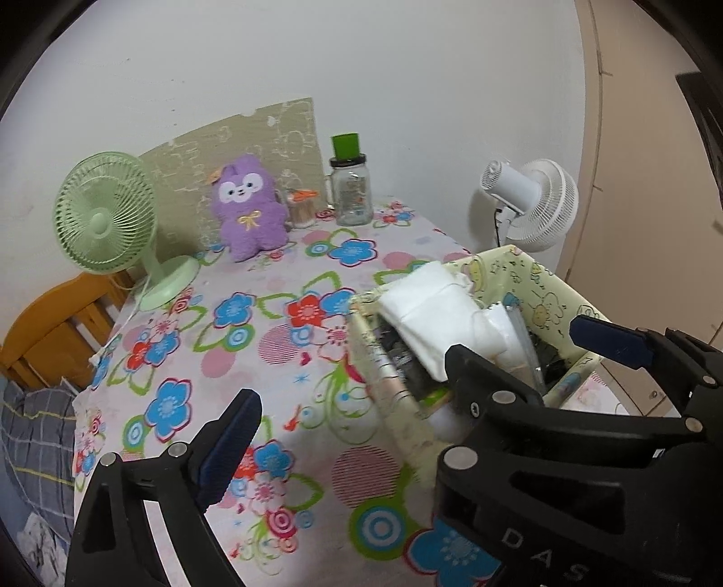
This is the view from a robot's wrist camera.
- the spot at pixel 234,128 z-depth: 44.2 cm
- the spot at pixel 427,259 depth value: 43.0 cm
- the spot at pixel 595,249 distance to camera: 85.2 cm
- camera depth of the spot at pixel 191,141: 41.8 cm
